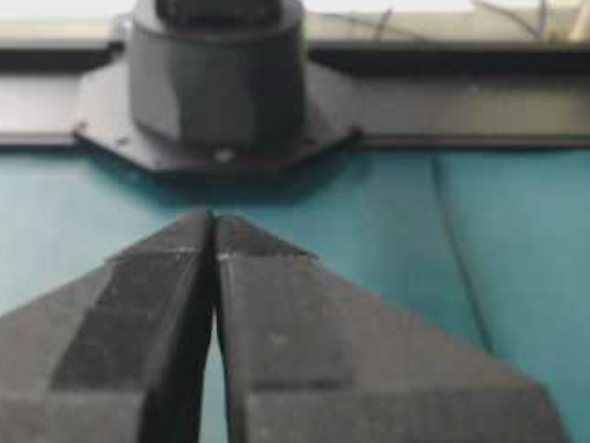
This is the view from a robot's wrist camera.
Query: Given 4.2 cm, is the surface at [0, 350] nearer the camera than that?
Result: no
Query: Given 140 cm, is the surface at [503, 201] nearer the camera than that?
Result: yes
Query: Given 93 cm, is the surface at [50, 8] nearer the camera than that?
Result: no
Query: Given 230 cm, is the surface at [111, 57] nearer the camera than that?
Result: yes
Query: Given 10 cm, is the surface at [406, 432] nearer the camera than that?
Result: yes
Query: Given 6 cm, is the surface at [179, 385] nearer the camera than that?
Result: no
